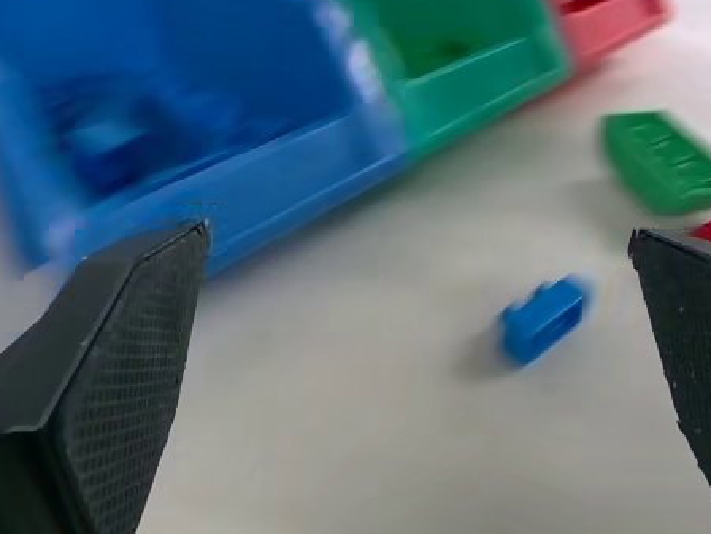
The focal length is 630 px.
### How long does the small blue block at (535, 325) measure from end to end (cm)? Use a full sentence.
At full length, the small blue block at (535, 325) measures close to 3.2 cm.

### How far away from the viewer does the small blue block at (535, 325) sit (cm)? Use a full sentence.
The distance from the camera to the small blue block at (535, 325) is 18.3 cm.

